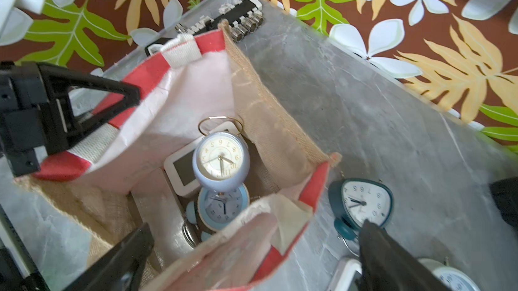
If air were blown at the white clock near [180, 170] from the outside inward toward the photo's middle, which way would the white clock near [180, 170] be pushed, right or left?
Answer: right
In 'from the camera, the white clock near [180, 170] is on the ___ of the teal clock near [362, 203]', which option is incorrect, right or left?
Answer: right
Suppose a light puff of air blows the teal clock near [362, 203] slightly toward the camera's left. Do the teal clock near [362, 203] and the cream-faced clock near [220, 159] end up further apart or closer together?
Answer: closer together
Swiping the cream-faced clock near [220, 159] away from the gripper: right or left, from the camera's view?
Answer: left
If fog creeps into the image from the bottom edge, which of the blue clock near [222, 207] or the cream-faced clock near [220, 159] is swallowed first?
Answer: the blue clock
